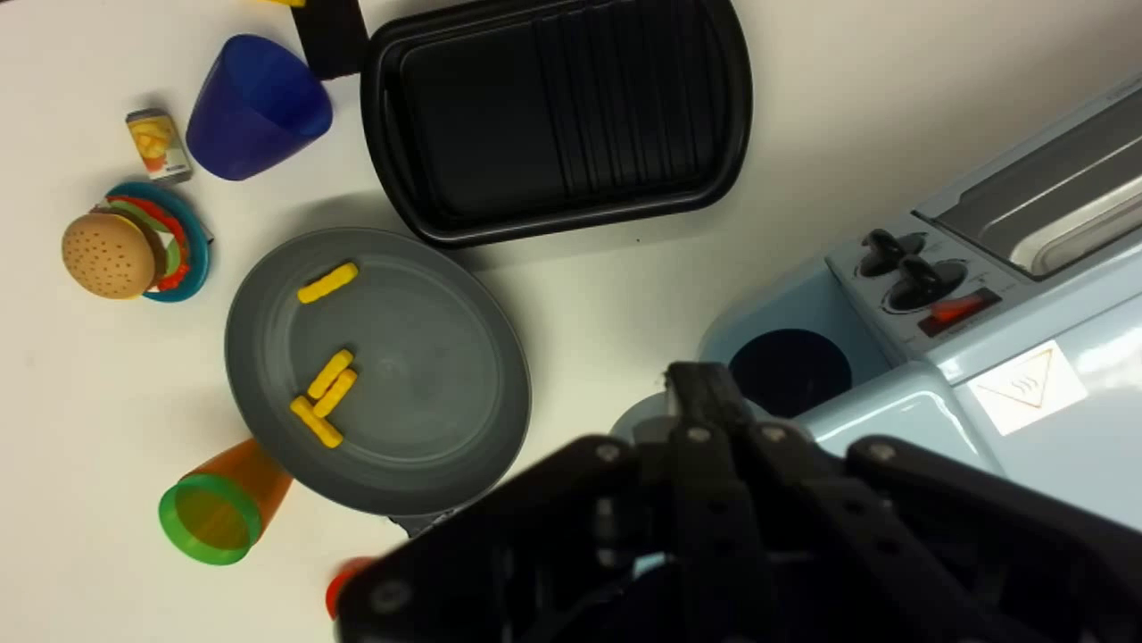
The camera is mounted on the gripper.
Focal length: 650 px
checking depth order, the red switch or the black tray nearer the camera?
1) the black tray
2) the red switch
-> 2
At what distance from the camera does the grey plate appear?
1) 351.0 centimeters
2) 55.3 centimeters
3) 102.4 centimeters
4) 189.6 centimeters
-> 2
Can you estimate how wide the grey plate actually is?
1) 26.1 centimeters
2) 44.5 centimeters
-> 1
